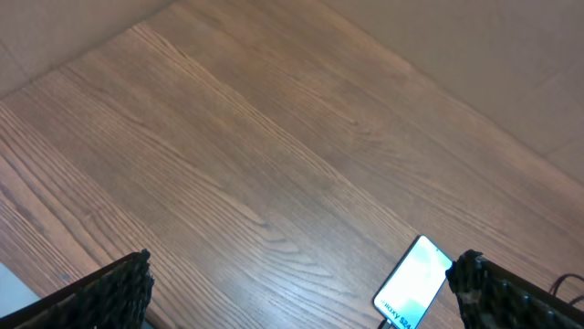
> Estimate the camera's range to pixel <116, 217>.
About 439 mm.
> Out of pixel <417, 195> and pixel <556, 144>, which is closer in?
Pixel <417, 195>.
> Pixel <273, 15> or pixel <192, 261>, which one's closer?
Pixel <192, 261>.
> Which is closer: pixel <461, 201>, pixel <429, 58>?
Pixel <461, 201>.
